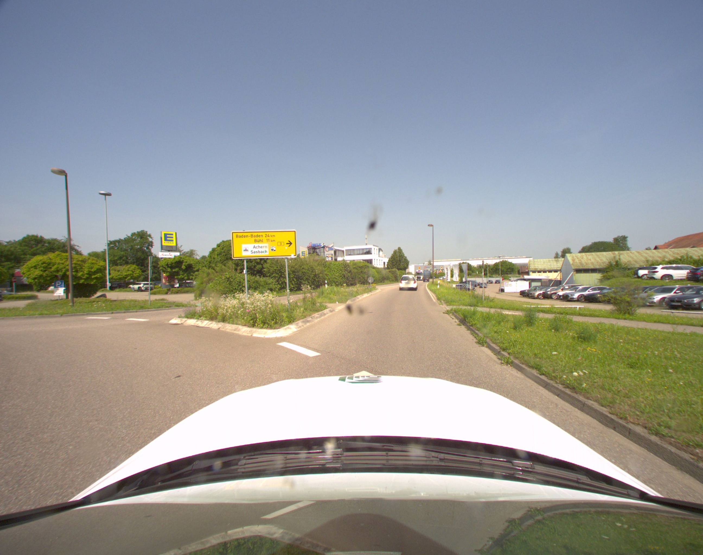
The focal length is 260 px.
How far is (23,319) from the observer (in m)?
13.0

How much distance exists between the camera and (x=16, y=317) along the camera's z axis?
13.3 meters

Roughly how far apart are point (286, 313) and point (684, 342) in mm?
10644

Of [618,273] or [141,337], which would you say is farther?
[618,273]

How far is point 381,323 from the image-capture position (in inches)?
334

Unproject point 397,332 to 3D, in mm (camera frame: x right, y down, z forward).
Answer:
(1091, 1491, 6995)

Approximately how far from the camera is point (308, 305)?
36.3ft

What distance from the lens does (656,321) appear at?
31.8ft

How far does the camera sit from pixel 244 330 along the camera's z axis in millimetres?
7856

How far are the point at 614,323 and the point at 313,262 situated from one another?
24823mm

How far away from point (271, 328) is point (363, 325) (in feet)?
9.10

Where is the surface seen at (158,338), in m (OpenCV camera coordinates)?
(-5.30, 1.66, 7.05)

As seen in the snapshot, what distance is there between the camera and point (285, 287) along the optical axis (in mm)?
25160

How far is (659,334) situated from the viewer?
699cm

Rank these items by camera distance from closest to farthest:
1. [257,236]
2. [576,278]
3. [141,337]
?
1. [141,337]
2. [257,236]
3. [576,278]

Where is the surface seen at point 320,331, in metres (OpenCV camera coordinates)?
(-1.00, 1.54, 7.35)

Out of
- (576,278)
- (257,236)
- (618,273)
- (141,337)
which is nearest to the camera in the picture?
(141,337)

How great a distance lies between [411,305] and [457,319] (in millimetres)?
4386

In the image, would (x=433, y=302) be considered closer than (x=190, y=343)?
No

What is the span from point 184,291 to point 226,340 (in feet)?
114

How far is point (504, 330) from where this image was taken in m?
6.25

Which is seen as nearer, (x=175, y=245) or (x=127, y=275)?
(x=175, y=245)

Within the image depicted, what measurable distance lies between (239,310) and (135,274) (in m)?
49.3
